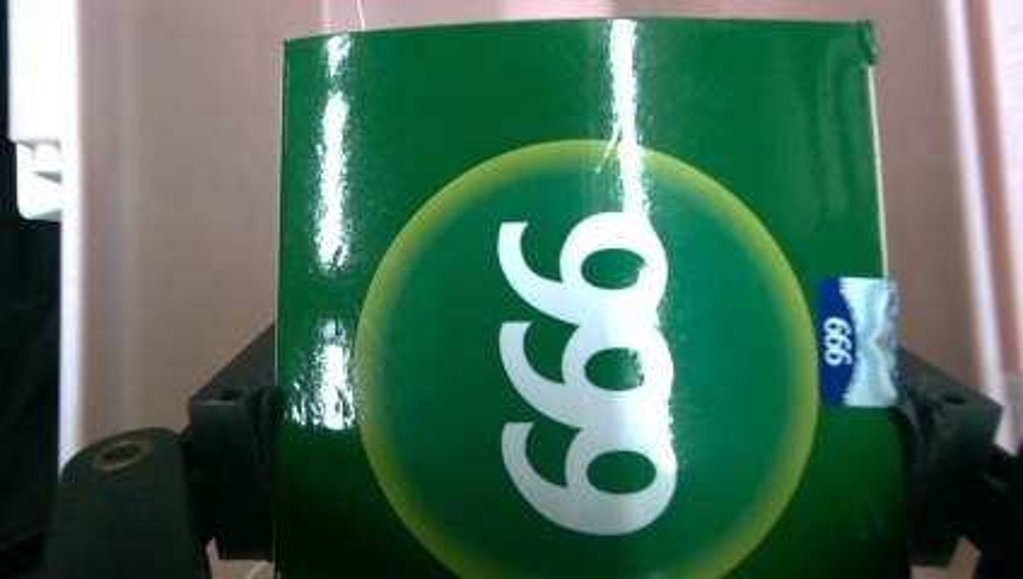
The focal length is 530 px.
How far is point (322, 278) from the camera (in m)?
0.07
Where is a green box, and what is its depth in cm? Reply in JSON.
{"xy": [580, 194], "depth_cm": 6.5}
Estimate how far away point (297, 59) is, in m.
0.07
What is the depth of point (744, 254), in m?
0.07
